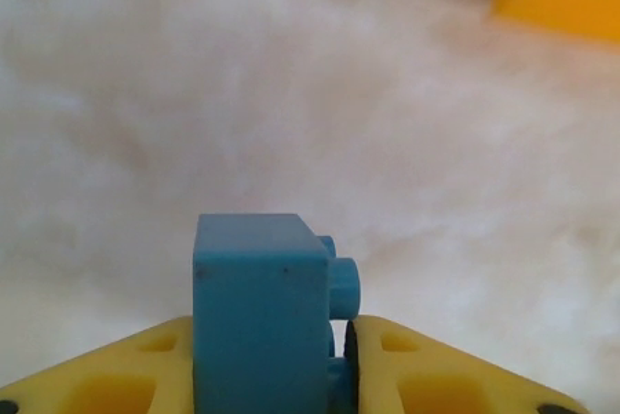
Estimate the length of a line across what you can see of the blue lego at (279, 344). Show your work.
Physical size ≈ 1.8 cm
Edges: (193, 344), (332, 344)
Size in pixels = 332 - 193 = 139 px
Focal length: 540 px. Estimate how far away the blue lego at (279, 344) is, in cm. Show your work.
Depth = focal length × physical size / size in pixels = 540 × 1.8 / 139 = 7.0 cm
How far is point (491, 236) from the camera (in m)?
0.17
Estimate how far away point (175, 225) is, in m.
0.16
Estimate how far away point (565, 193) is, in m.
0.17
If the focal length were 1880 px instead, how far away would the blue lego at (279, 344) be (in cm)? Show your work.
Depth = focal length × physical size / size in pixels = 1880 × 1.8 / 139 = 24.3 cm
